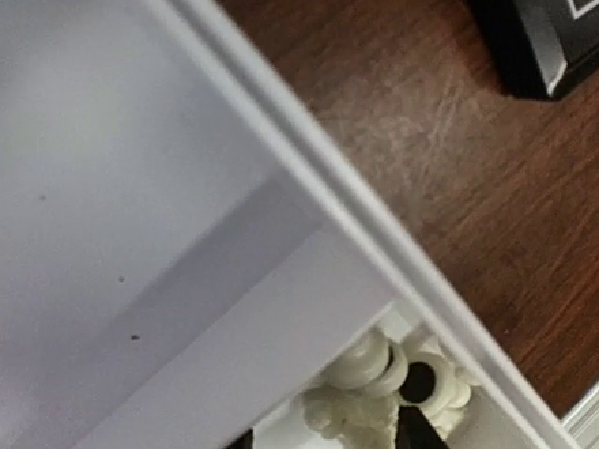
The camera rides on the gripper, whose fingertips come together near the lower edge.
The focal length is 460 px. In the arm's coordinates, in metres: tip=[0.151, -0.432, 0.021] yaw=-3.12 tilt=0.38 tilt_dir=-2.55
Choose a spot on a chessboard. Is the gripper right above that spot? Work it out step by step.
Chessboard: at (557, 7)
Going straight down, the gripper lands at: (322, 423)
Gap right in the picture: about 0.048 m
Gap up in the picture: about 0.091 m
Picture right, in the arm's axes = (cos(yaw), sin(yaw)) = (cos(-3.12), sin(-3.12)) = (-1.000, -0.022)
Picture up, in the arm's axes = (-sin(yaw), cos(yaw)) = (0.022, -1.000)
Move = gap right * picture right + gap up * picture up = 0.048 * (-1.000, -0.022) + 0.091 * (0.022, -1.000) = (-0.046, -0.092) m
New position = tip + move = (0.151, -0.432) + (-0.046, -0.092) = (0.105, -0.524) m
Length of the move = sqrt((-0.046)^2 + (-0.092)^2) = 0.103 m
Lined up (within 0.02 m)? 0.103 >= 0.02, so no
